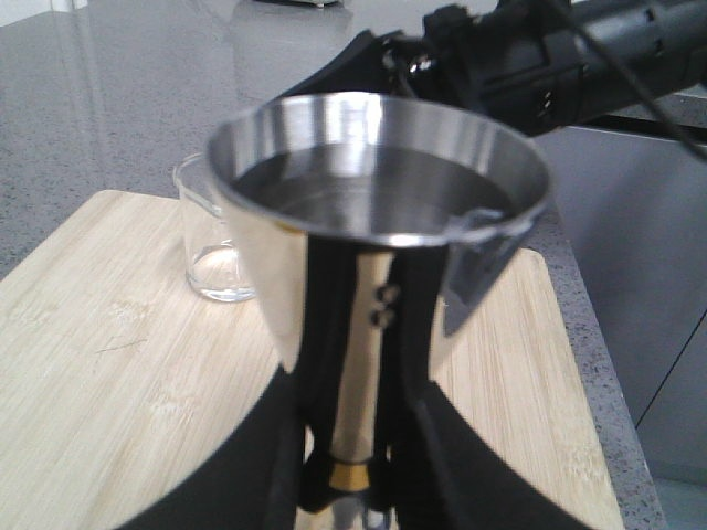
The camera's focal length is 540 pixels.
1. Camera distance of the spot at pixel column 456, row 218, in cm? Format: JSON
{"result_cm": 10}
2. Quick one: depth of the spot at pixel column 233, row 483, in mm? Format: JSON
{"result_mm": 67}
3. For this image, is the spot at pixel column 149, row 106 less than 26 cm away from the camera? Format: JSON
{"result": false}
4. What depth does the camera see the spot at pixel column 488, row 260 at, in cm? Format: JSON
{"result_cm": 7}
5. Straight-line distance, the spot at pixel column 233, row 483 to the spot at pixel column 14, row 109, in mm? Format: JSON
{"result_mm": 513}
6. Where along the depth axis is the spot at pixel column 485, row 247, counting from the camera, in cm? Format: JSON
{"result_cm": 6}
